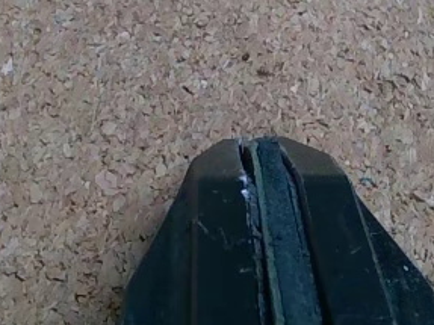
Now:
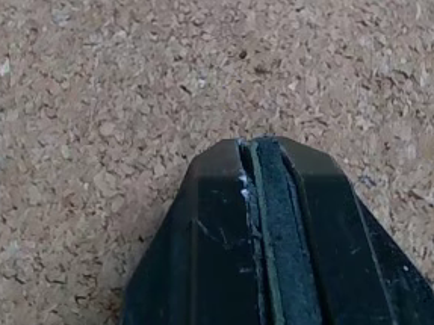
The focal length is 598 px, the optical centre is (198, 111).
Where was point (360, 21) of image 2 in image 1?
[362, 25]
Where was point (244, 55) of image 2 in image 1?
[246, 57]
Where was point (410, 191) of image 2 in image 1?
[411, 193]
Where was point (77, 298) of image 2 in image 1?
[77, 296]
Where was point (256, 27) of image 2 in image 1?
[258, 30]
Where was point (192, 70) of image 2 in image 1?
[195, 71]
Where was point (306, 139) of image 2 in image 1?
[307, 141]
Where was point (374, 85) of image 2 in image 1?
[375, 88]
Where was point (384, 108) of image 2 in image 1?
[386, 111]
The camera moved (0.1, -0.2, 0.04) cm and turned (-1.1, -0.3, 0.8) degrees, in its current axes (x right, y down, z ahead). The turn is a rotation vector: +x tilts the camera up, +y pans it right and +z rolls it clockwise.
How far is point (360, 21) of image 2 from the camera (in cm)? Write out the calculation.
In image 1: (362, 25)
Lens distortion: small
Corrected for the turn = (362, 25) rotated by (1.1, 0.3, -0.8) degrees = (365, 11)
Shift in y = 11 - 21 = -10 px
Pixels from centre = 11 - 111 = -100 px
Depth = (focal length · move down - pixels from centre · move ahead) / shift = (598 · (-0.2) - (-100) · 0.04) / (-10) = (-119.6 - (-4)) / (-10) = -115.6 / (-10) = 11.6 cm
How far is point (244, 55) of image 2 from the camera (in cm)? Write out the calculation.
In image 1: (246, 57)
Lens distortion: small
Corrected for the turn = (246, 57) rotated by (1.1, 0.3, -0.8) degrees = (248, 45)
Shift in y = 45 - 55 = -10 px
Pixels from centre = 45 - 111 = -66 px
Depth = (focal length · move down - pixels from centre · move ahead) / shift = (598 · (-0.2) - (-66) · 0.04) / (-10) = (-119.6 - (-2.64)) / (-10) = -116.96 / (-10) = 11.7 cm
